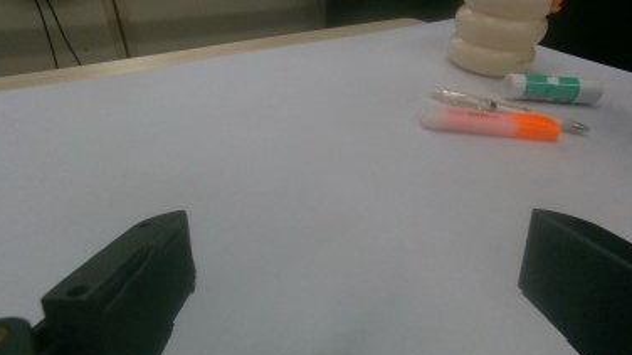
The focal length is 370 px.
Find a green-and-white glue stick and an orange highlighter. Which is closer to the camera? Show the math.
Green-and-white glue stick: pixel (552, 86), depth: about 37.1 cm
Orange highlighter: pixel (489, 123), depth: about 31.8 cm
Depths: 31.8 < 37.1
Closer: orange highlighter
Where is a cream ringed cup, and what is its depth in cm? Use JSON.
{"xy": [500, 34], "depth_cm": 39.6}
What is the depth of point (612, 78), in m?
0.46
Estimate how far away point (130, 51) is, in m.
1.31
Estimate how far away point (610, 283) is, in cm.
6.5
